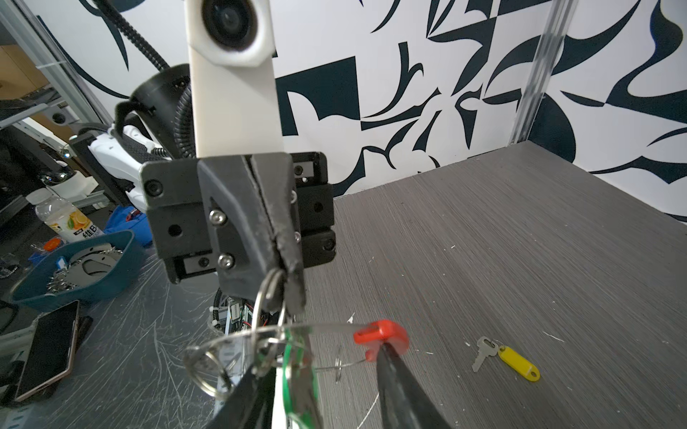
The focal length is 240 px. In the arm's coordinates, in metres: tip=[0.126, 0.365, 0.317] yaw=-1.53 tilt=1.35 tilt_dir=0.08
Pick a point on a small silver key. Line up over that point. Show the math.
Small silver key: pixel (487, 347)
Going straight down, the gripper lands at: (324, 354)
Error right in the picture ≈ 0.182 m
Error up in the picture ≈ 0.112 m
Picture right, in the arm's axes = (cos(yaw), sin(yaw)) = (cos(-1.53), sin(-1.53)) = (0.041, -0.999)
Picture up, in the arm's axes = (-sin(yaw), cos(yaw)) = (0.999, 0.041)
Move = error right × picture right + error up × picture up = 0.182 × (0.041, -0.999) + 0.112 × (0.999, 0.041) = (0.119, -0.177) m
New position = tip + move = (0.126, 0.365) + (0.119, -0.177) = (0.245, 0.188) m
Length of the move = √(0.119² + (-0.177)²) = 0.213 m
Lined up before moving (within 0.02 m)? 0.213 ≥ 0.02, so no
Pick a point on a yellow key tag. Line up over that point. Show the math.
Yellow key tag: pixel (509, 355)
Going straight down, the gripper lands at: (324, 354)
Error right in the picture ≈ 0.203 m
Error up in the picture ≈ 0.100 m
Picture right, in the arm's axes = (cos(yaw), sin(yaw)) = (cos(-1.53), sin(-1.53)) = (0.041, -0.999)
Picture up, in the arm's axes = (-sin(yaw), cos(yaw)) = (0.999, 0.041)
Move = error right × picture right + error up × picture up = 0.203 × (0.041, -0.999) + 0.100 × (0.999, 0.041) = (0.108, -0.199) m
New position = tip + move = (0.126, 0.365) + (0.108, -0.199) = (0.234, 0.166) m
Length of the move = √(0.108² + (-0.199)²) = 0.226 m
Lined up before moving (within 0.02 m)? 0.226 ≥ 0.02, so no
